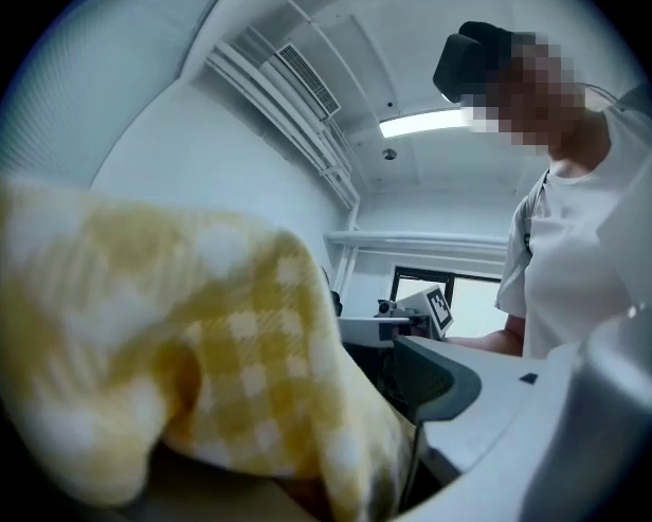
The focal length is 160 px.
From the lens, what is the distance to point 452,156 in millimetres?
1771

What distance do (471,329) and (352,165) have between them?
322.1 centimetres

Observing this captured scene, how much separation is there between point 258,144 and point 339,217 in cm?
202.8

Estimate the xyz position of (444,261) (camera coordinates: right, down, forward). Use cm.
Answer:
(187.4, -0.2, 219.1)

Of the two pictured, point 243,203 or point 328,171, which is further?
point 328,171

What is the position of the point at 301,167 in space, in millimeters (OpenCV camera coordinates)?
(-397, -1469, 2302)

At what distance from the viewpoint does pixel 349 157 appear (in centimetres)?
233.7

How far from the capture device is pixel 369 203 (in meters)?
2.972

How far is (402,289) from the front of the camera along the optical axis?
251.5 cm

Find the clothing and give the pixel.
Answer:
(202,341)

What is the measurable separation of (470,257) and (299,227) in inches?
106.50

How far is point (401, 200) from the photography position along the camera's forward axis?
8.642 ft

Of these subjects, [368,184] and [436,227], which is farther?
[368,184]

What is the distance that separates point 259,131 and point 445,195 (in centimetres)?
297.0

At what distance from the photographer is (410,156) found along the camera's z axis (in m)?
2.131

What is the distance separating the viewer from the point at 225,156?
141.0 centimetres

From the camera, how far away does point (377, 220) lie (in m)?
2.767
